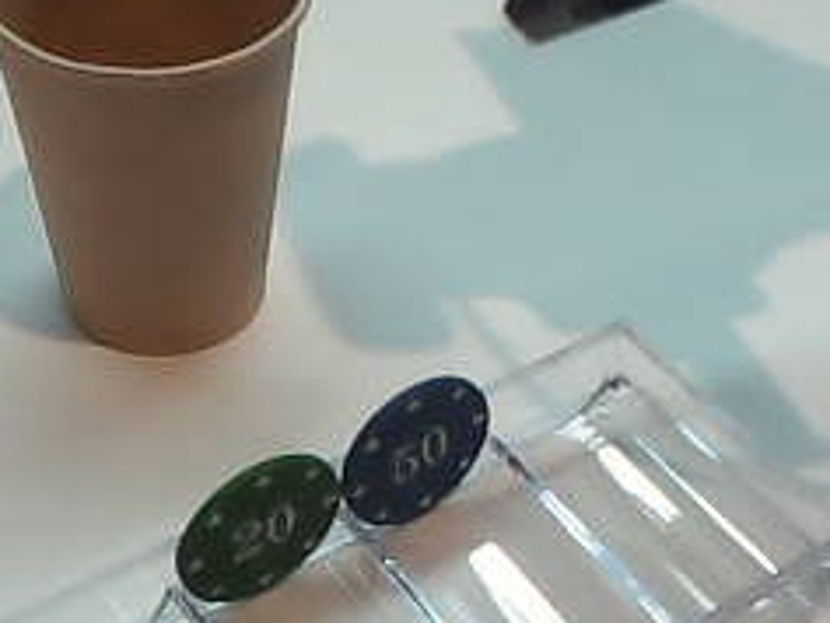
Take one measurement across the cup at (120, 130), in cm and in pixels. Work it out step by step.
Actual size: about 6.1 cm
Endpoints: (26, 159), (287, 79)
Size in pixels = sqrt((287 - 26)^2 + (159 - 79)^2) = 273 px
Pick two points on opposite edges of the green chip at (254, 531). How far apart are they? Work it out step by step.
Actual size: about 3.7 cm
Endpoints: (197, 598), (315, 460)
Size in pixels = sqrt((315 - 197)^2 + (598 - 460)^2) = 182 px
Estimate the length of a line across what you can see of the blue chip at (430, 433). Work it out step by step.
Actual size: about 3.6 cm
Endpoints: (353, 511), (475, 389)
Size in pixels = sqrt((475 - 353)^2 + (511 - 389)^2) = 173 px
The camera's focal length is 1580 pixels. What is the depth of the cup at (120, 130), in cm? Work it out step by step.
Distance = focal length * actual size / size in pixels = 1580 * 6.1 / 273 = 35.3 cm
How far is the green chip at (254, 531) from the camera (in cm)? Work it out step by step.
Distance = focal length * actual size / size in pixels = 1580 * 3.7 / 182 = 32.1 cm
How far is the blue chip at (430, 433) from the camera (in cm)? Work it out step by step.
Distance = focal length * actual size / size in pixels = 1580 * 3.6 / 173 = 32.9 cm
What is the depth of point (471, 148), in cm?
45.3
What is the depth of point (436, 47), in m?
0.491
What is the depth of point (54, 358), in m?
0.385
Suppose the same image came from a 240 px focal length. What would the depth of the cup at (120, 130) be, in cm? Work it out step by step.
Distance = focal length * actual size / size in pixels = 240 * 6.1 / 273 = 5.4 cm
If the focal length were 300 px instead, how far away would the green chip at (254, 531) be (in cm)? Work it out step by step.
Distance = focal length * actual size / size in pixels = 300 * 3.7 / 182 = 6.1 cm
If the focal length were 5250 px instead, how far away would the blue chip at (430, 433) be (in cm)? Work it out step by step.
Distance = focal length * actual size / size in pixels = 5250 * 3.6 / 173 = 109.2 cm
